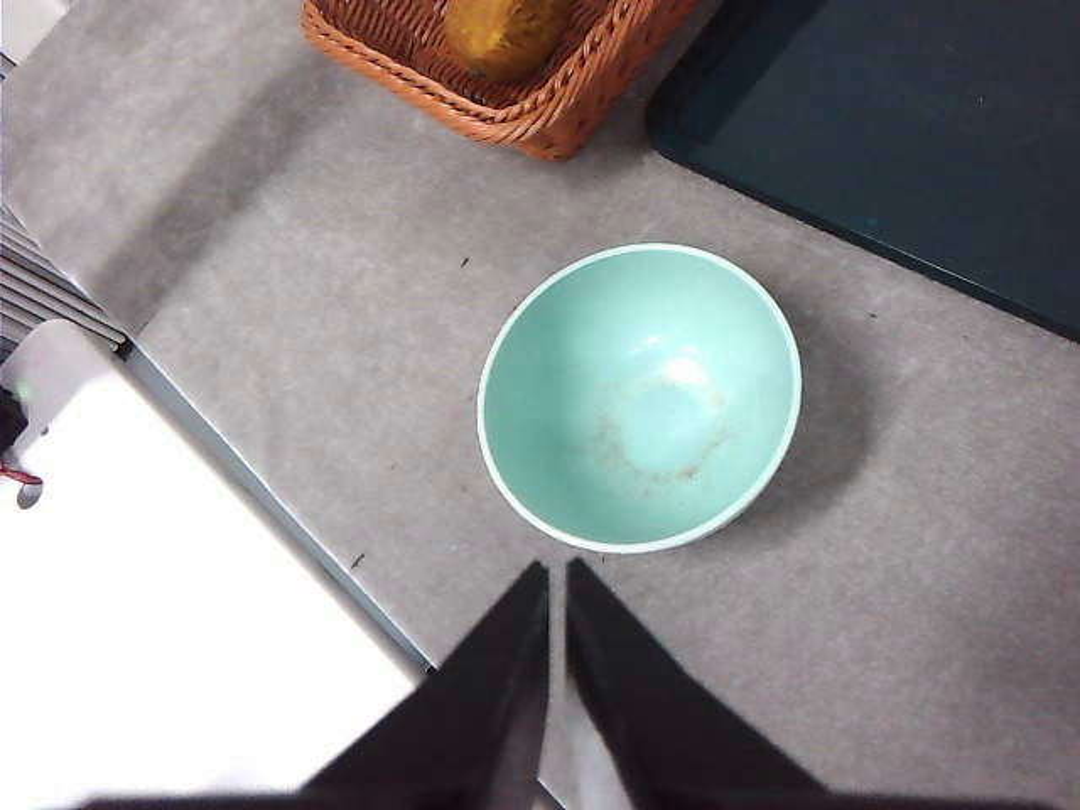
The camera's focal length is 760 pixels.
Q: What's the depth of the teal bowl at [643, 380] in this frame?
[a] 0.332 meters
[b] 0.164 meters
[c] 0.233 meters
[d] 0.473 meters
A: [a]
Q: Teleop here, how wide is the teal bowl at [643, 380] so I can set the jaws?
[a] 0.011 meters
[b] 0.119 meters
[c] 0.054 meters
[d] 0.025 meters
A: [b]
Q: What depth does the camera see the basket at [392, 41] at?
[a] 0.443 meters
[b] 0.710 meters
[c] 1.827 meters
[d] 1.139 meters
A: [a]
